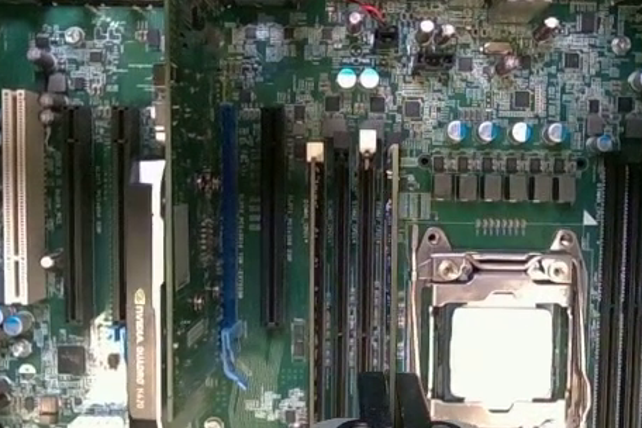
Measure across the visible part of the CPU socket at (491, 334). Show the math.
Physical span: about 7.4 cm
Edges: (410, 337), (584, 331)
Span in the image = sqrt((584 - 410)^2 + (337 - 331)^2) = 174 px
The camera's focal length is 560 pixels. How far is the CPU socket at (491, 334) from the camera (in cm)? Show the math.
Depth = focal length * physical span / span in the image = 560 * 7.4 / 174 = 23.8 cm
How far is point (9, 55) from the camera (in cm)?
22.9
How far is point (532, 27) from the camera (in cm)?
23.1
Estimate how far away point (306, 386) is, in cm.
23.8
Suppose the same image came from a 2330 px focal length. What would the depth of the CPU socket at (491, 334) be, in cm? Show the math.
Depth = focal length * physical span / span in the image = 2330 * 7.4 / 174 = 99.1 cm
